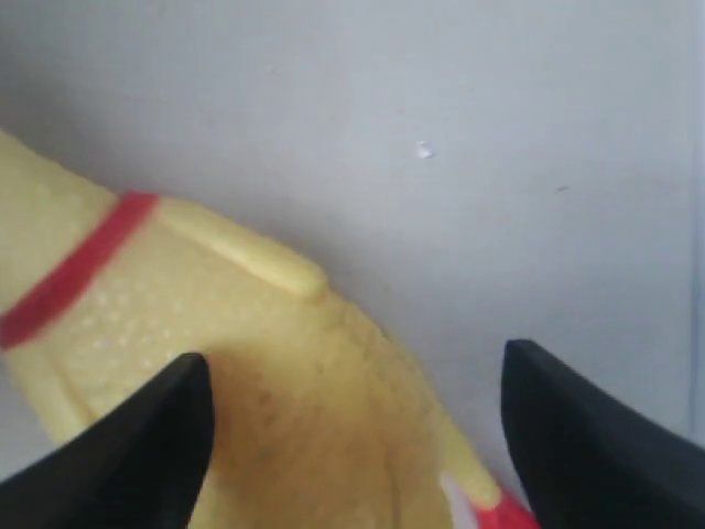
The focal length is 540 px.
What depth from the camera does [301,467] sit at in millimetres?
125

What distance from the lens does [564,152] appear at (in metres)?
0.251

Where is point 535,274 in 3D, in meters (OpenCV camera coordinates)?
(0.083, 0.015, 0.245)

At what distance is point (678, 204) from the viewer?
281 mm

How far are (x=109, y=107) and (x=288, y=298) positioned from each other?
9.4 cm

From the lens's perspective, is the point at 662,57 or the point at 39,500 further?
the point at 662,57

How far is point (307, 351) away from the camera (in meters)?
0.128

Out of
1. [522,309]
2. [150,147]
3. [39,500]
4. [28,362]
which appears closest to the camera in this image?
[39,500]

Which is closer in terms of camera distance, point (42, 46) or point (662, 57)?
point (42, 46)

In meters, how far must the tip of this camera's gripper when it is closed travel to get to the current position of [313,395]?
0.013

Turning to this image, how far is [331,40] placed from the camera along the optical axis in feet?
0.670

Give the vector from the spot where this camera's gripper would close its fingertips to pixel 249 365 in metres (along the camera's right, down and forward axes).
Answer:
(-0.025, -0.005, 0.006)

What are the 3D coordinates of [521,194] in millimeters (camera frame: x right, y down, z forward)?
(75, -21, 241)

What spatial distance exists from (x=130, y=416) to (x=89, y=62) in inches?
4.96

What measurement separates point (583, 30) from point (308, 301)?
206 mm

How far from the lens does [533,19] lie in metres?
0.244

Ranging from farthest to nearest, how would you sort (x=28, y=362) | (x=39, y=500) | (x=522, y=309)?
(x=522, y=309) → (x=28, y=362) → (x=39, y=500)

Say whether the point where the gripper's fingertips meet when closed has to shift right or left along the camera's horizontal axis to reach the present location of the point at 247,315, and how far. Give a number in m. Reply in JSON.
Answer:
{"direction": "left", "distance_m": 0.026}

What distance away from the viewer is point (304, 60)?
0.200m

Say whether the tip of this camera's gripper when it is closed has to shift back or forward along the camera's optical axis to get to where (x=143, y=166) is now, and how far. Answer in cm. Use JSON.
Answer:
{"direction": "forward", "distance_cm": 5.8}

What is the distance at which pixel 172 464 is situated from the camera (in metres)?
0.098

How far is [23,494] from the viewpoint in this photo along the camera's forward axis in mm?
69

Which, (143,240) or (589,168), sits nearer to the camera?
(143,240)

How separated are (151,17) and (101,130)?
0.041 metres

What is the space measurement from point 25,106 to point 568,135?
0.217m

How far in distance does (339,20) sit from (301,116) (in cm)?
4.0

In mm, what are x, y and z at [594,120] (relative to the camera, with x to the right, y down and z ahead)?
(115, -58, 259)
